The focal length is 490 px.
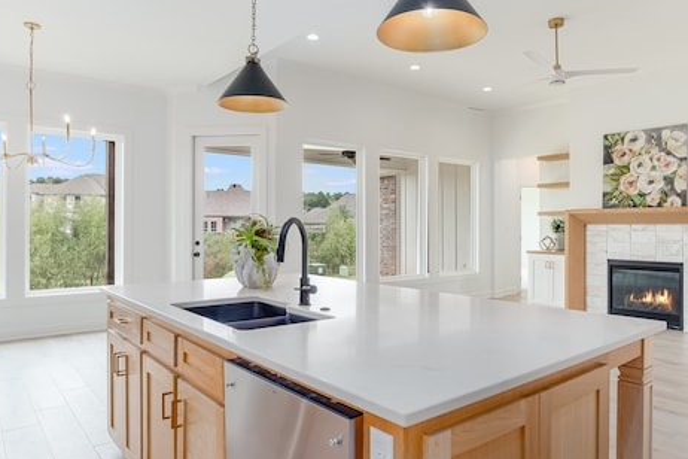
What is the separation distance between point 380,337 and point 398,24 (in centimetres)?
126

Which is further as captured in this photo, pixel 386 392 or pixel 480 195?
pixel 480 195

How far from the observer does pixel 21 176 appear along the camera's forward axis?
5.38 meters

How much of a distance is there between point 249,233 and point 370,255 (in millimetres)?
3951

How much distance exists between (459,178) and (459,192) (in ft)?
0.79

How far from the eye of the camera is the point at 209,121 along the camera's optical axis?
5.87m

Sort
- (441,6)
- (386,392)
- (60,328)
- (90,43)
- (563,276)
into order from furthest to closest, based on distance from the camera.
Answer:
(563,276), (60,328), (90,43), (441,6), (386,392)

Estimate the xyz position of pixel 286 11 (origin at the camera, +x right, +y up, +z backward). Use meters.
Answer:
(-0.43, 1.66, -3.82)

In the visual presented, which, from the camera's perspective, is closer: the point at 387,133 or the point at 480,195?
the point at 387,133

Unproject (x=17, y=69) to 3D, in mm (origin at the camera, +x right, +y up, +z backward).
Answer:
(-3362, 1649, -5297)

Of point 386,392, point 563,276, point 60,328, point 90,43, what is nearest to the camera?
point 386,392

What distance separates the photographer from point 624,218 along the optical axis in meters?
5.90

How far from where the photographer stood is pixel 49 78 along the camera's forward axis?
5.46m

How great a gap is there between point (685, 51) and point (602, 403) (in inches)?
209

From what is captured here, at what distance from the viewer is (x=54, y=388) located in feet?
12.4

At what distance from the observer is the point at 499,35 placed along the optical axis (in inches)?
192

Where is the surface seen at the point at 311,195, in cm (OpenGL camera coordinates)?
(-39, 42, -624)

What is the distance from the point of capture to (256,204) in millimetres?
5763

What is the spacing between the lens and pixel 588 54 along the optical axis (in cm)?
531

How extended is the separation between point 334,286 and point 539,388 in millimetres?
1636

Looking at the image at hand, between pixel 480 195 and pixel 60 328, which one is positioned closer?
pixel 60 328

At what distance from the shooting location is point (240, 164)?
5.91 meters

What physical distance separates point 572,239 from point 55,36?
6.11m
